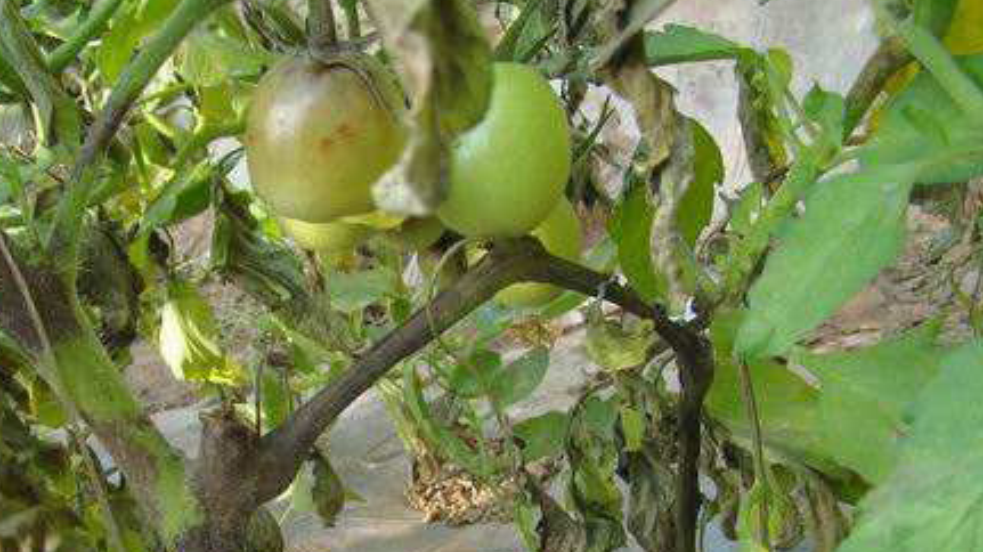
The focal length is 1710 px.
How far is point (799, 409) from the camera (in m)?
0.623
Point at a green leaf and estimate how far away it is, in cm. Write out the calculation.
Location: (826, 256)
Opposite edges: (740, 354), (904, 167)
Apparent span = sqrt((904 - 740)^2 + (354 - 167)^2) = 249 px
Actual span: about 7.0 cm
Distance = focal length * actual span / apparent span = 1710 * 7.0 / 249 = 48.1 cm
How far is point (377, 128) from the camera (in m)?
0.516
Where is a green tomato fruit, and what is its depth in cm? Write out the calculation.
Location: (509, 158)
Opposite edges: (480, 236), (539, 74)
Apparent span = sqrt((539 - 480)^2 + (236 - 74)^2) = 172 px
Actual span: about 5.2 cm
Distance = focal length * actual span / apparent span = 1710 * 5.2 / 172 = 51.7 cm
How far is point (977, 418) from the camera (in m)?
0.468
